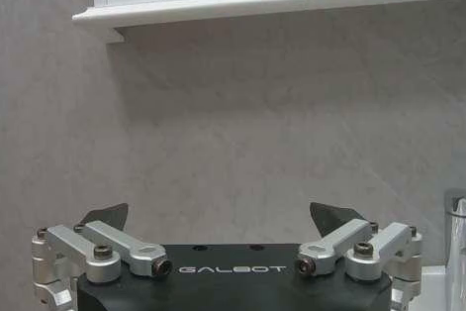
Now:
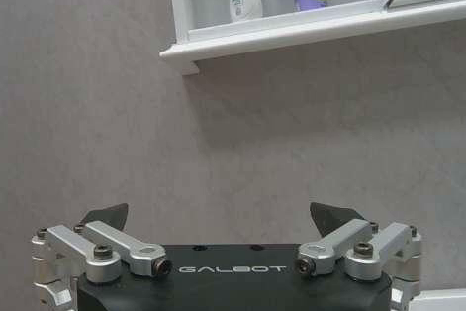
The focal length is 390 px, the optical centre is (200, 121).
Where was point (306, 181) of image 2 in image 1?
[227, 160]
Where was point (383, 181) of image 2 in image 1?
[302, 163]
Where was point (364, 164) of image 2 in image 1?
[285, 146]
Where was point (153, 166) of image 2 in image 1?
[71, 138]
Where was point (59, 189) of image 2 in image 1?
out of view
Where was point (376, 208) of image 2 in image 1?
[293, 190]
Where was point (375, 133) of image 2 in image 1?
[298, 114]
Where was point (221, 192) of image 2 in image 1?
[140, 168]
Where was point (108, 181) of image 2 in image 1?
[22, 151]
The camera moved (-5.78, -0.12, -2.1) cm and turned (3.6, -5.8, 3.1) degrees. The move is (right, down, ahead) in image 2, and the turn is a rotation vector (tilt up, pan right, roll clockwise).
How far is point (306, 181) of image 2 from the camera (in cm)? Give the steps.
In image 1: (227, 160)
Lens distortion: small
With the camera's turn undone = (227, 160) rotated by (-3.6, 5.8, -3.1) degrees = (270, 183)
Parallax in x = 270 − 306 = -36 px
Pixels from centre = 270 − 200 = 70 px
Depth = (focal length × move right − pixels from centre × move ahead) ÷ parallax = (390 × (-5.78) − 70 × (-2.1)) ÷ (-36) = (-2254.2 − (-147)) ÷ (-36) = -2107.2 ÷ (-36) = 58.5 cm
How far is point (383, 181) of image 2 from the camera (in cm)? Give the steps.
In image 1: (302, 163)
Lens distortion: small
With the camera's turn undone = (302, 163) rotated by (-3.6, 5.8, -3.1) degrees = (349, 183)
Parallax in x = 349 − 383 = -34 px
Pixels from centre = 349 − 200 = 149 px
Depth = (focal length × move right − pixels from centre × move ahead) ÷ parallax = (390 × (-5.78) − 149 × (-2.1)) ÷ (-34) = (-2254.2 − (-312.9)) ÷ (-34) = -1941.3 ÷ (-34) = 57.1 cm
